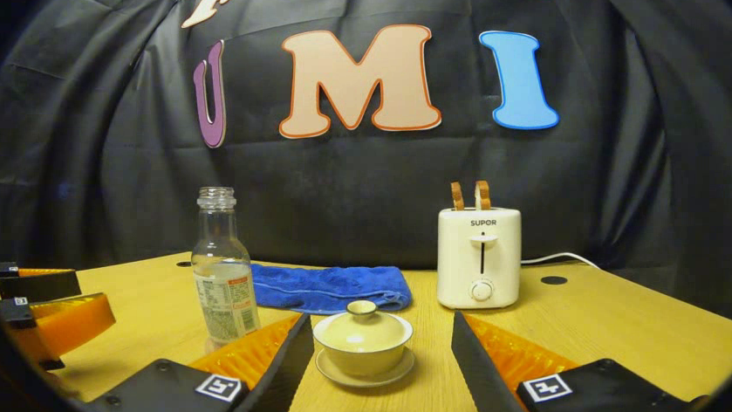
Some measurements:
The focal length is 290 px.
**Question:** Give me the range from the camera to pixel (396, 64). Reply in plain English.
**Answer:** Its depth is about 56.0 cm.

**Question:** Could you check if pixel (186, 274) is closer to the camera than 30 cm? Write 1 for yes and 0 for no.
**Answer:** 0

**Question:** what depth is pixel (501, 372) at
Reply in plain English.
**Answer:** 7.9 cm from the camera.

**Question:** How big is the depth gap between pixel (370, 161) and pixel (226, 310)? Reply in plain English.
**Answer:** I'd say 37.2 cm.

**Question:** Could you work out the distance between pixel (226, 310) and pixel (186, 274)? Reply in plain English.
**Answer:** Around 44.0 cm.

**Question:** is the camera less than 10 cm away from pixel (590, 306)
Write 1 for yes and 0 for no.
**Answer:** 0

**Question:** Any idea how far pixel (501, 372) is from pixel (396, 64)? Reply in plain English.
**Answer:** Around 65.3 cm, point to point.

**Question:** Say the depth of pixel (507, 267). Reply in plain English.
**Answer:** Somewhere near 34.9 cm.

